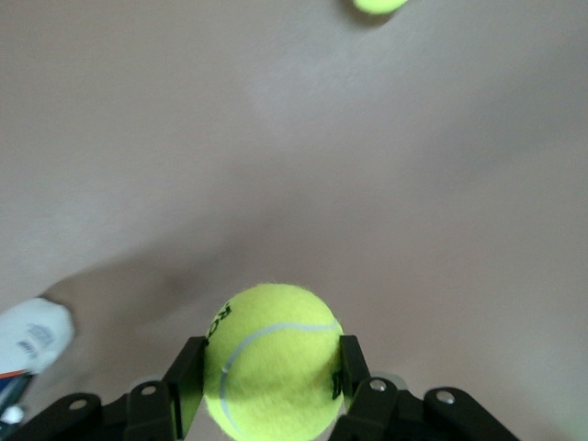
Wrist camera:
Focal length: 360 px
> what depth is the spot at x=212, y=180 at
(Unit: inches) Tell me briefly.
The spot at x=212, y=180 is at a depth of 15.0 inches.
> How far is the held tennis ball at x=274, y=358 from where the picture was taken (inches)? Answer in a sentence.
Relative to the camera, the held tennis ball at x=274, y=358 sits at a depth of 5.2 inches.
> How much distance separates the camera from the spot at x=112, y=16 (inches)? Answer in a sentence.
Along the camera's viewing axis, the spot at x=112, y=16 is 13.2 inches out.
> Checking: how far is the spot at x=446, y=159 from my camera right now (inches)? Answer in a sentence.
Measured from the camera, the spot at x=446, y=159 is 14.8 inches away.
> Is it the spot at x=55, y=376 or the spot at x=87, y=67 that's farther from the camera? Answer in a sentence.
Of the spot at x=55, y=376 and the spot at x=87, y=67, the more distant from the viewpoint is the spot at x=55, y=376.
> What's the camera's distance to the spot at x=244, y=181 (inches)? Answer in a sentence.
Relative to the camera, the spot at x=244, y=181 sits at a depth of 15.0 inches.
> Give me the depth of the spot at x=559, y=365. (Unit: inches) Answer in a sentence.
The distance between the camera and the spot at x=559, y=365 comes out to 17.6 inches.
